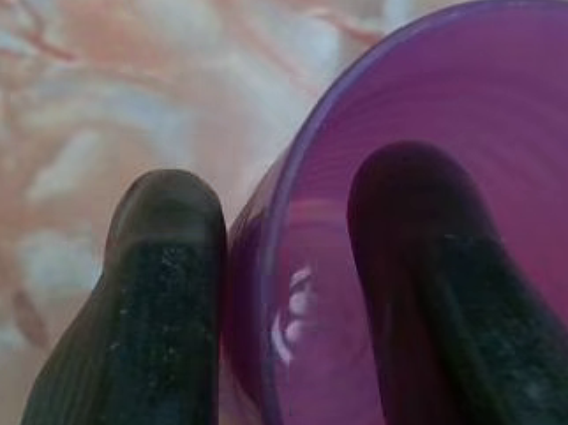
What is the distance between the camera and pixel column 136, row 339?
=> It's about 65 millimetres away.
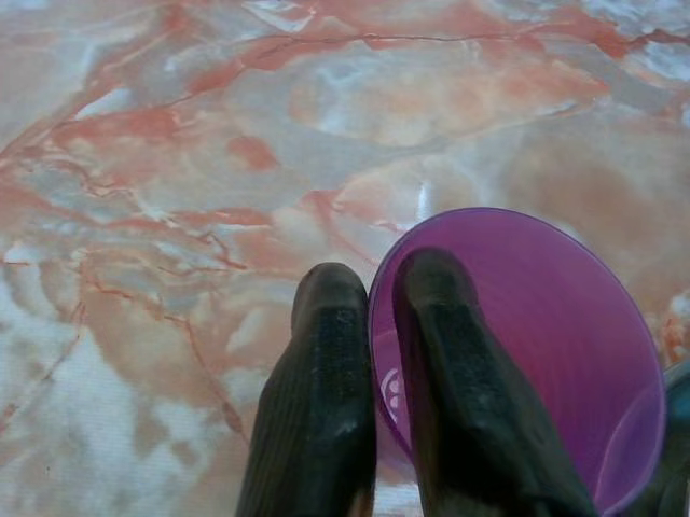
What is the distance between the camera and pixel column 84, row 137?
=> It's about 219 millimetres away.
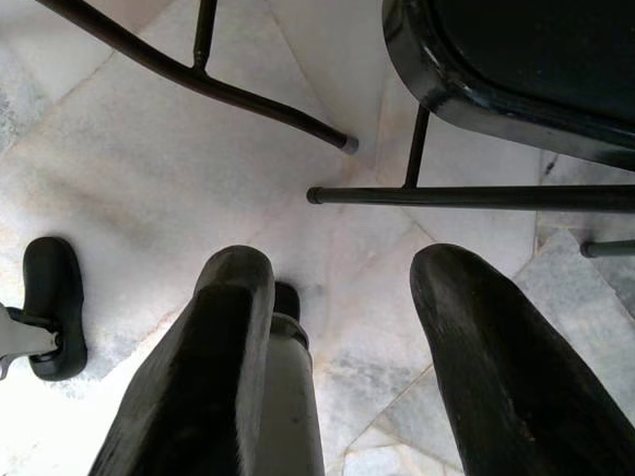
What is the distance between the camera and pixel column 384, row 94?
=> It's about 624 millimetres away.
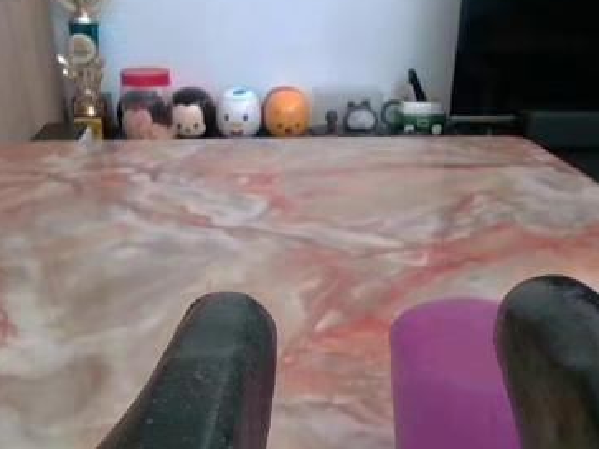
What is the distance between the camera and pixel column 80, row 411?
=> It's about 359 millimetres away.
